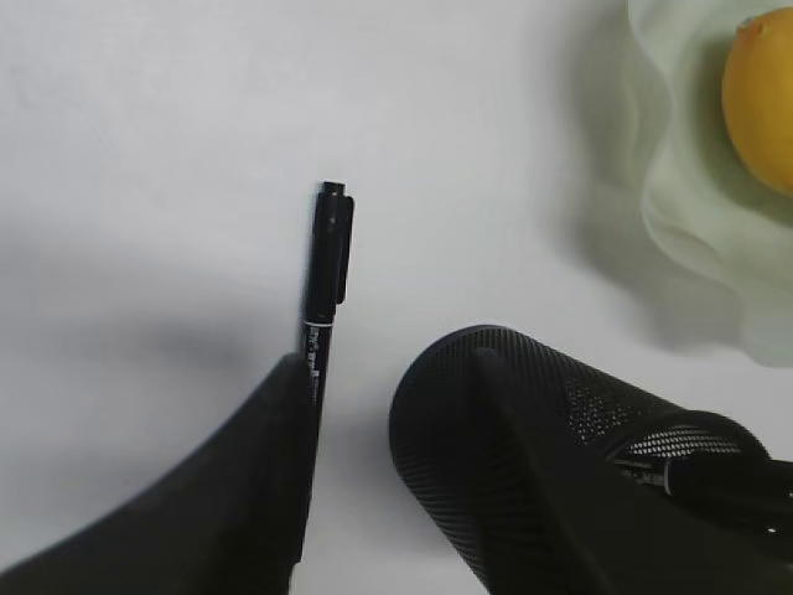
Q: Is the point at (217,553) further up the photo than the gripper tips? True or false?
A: false
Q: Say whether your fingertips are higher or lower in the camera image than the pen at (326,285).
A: lower
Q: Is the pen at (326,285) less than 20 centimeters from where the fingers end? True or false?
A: true
